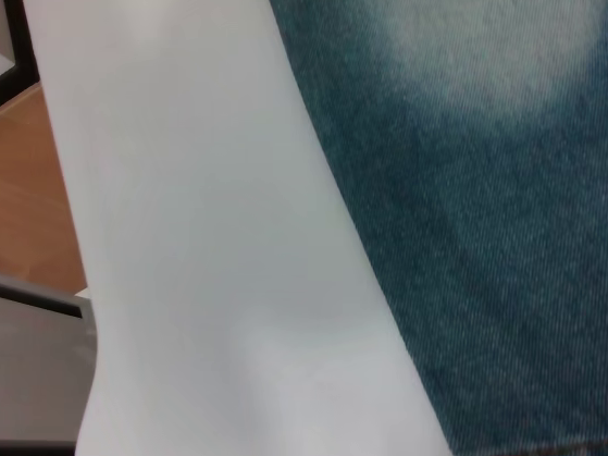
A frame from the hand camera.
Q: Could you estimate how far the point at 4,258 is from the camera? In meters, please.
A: 1.352 m.
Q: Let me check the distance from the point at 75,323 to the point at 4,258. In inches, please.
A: 30.0 in.
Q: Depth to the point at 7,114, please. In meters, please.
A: 1.462 m.
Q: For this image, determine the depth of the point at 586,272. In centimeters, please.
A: 20.1 cm.
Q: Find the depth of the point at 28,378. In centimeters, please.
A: 57.9 cm.
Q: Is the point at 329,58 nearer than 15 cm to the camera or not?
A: Nope.
